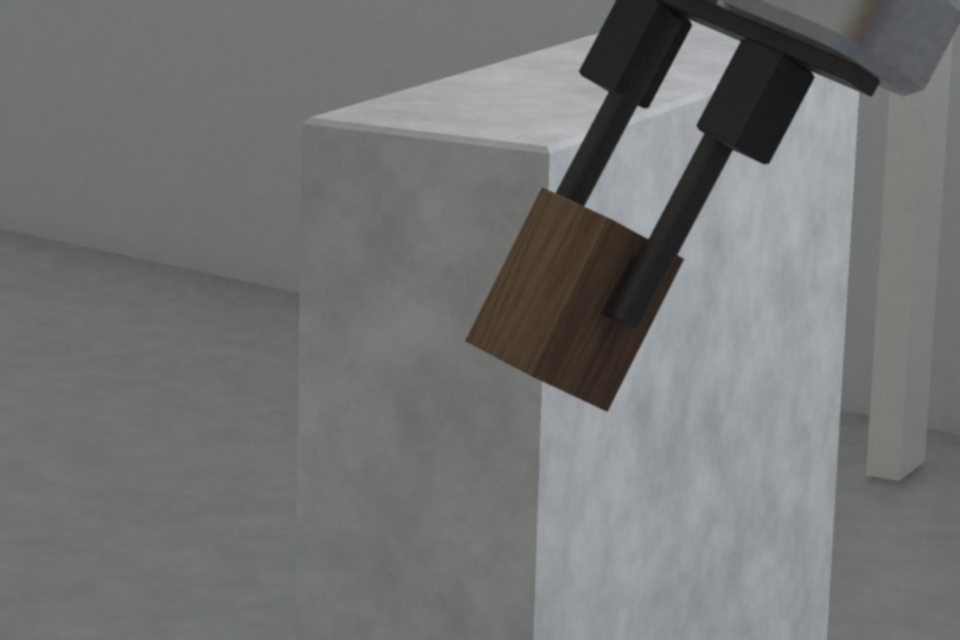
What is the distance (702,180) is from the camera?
3.198ft

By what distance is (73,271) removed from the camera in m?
5.330

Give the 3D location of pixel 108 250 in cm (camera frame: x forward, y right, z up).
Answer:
(548.6, -68.0, 12.7)

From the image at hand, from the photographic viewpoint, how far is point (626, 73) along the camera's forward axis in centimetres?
100.5

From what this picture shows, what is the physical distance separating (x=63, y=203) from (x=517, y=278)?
4.618 metres

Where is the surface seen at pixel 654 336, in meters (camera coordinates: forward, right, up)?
(2.151, 0.125, -0.012)

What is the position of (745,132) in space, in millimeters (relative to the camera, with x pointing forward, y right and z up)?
(963, 85, 60)

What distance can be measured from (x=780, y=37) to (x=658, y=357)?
120.4 cm

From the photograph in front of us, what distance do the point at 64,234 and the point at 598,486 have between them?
11.699 feet

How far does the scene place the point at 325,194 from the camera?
80.11 inches

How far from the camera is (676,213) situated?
975 millimetres

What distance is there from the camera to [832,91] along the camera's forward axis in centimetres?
241.6

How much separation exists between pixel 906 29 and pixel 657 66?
0.104 metres

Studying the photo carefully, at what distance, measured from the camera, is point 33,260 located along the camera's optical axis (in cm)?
540.4

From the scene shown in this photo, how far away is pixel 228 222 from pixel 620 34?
431.2 centimetres

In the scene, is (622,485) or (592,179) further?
(622,485)

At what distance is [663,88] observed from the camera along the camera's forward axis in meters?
2.185

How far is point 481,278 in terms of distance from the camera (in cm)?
199.3

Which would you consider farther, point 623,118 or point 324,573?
point 324,573

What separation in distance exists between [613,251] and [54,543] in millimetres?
2963

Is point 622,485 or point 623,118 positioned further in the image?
point 622,485
